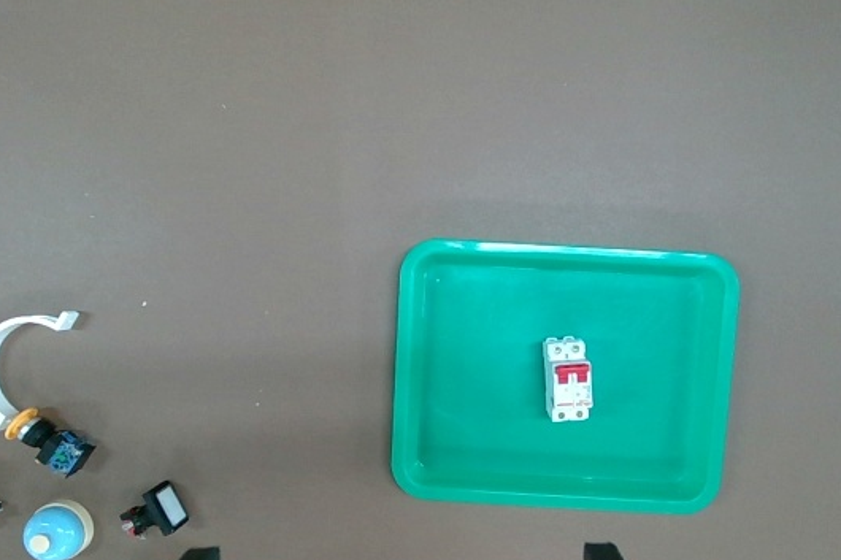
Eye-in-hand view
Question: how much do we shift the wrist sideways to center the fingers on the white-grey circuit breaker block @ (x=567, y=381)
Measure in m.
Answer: right 0.130

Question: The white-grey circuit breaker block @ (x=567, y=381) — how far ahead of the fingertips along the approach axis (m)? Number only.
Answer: 0.403

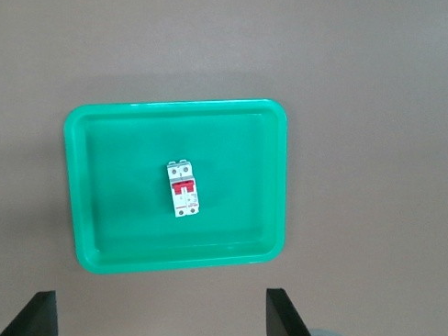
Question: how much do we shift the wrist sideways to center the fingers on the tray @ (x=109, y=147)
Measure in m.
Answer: left 0.101

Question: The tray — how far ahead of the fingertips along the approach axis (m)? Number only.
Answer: 0.394

